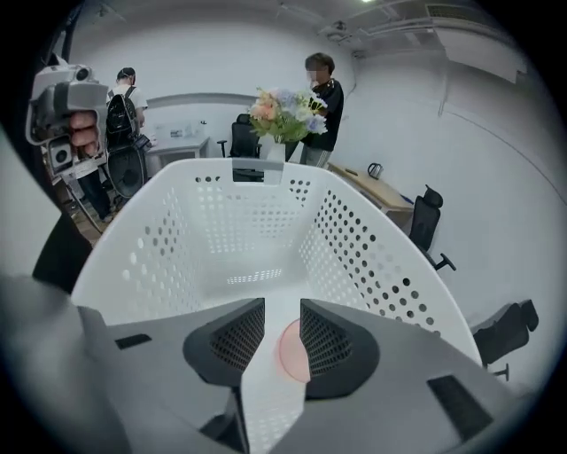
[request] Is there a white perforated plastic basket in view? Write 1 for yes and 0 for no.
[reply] 1
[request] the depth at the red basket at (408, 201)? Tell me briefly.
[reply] No red basket in view, so I can't say.
